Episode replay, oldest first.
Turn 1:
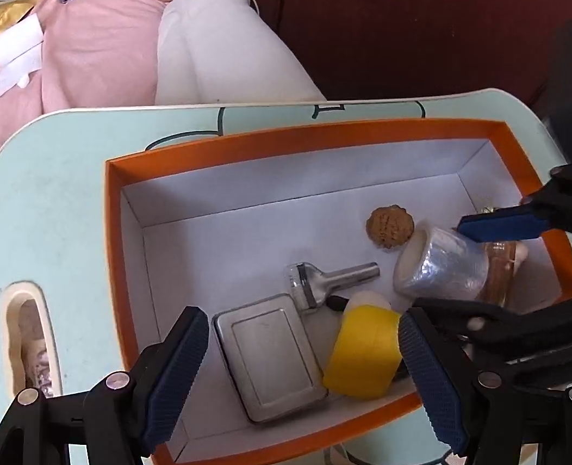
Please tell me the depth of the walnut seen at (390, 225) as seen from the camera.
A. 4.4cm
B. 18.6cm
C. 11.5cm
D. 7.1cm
B.
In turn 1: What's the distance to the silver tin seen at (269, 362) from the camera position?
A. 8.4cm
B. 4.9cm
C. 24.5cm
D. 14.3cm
D.
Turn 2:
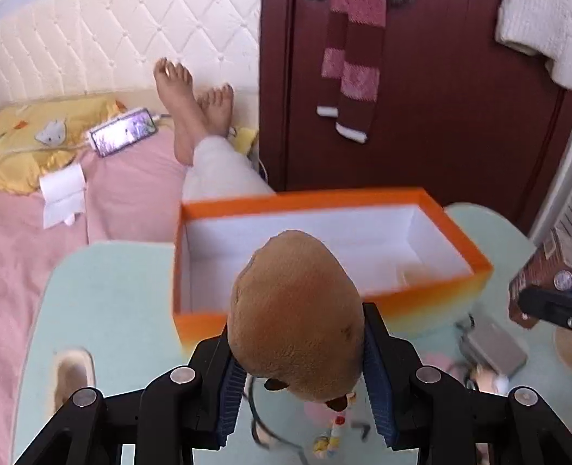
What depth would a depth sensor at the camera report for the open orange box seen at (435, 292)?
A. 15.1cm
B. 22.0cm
B.
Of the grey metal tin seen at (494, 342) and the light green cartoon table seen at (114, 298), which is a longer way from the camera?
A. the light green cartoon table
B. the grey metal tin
A.
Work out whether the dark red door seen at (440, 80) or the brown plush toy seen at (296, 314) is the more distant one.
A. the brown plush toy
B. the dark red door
B.
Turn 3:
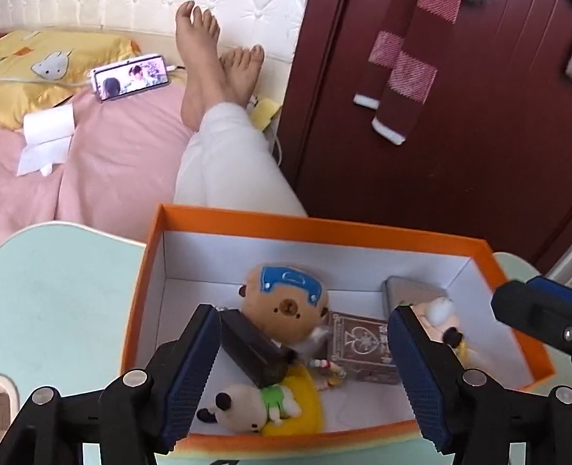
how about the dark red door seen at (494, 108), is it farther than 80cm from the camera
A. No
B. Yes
A.
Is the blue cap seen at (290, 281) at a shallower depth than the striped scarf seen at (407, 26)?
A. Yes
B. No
A.
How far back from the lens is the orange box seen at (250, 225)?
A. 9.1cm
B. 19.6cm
B.
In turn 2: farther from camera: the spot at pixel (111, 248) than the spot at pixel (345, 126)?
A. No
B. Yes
A.
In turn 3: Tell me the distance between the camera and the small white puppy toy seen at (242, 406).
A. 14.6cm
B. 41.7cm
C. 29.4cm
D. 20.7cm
A.
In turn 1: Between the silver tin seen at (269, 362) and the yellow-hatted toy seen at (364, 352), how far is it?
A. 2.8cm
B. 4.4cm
B.
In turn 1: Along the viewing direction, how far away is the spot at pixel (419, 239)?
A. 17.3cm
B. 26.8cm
A.
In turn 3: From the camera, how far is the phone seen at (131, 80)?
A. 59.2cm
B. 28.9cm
A.
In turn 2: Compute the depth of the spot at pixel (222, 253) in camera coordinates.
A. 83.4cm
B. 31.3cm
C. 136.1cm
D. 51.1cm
B.
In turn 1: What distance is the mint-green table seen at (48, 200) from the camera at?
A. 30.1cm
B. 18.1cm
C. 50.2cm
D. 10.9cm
B.
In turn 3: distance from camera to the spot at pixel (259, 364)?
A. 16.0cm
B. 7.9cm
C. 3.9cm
A.
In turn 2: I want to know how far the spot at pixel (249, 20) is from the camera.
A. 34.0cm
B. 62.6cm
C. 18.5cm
B.
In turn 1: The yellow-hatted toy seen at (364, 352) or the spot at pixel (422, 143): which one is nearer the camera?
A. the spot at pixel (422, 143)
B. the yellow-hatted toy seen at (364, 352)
B.
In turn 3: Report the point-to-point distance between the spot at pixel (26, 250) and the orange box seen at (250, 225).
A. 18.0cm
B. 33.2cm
A.
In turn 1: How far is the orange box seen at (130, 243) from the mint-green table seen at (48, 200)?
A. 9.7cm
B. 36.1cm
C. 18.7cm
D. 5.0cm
A.
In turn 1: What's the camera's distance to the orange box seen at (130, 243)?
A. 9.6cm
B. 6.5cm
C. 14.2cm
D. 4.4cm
C.
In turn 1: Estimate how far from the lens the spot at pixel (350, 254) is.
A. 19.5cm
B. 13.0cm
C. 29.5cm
A.
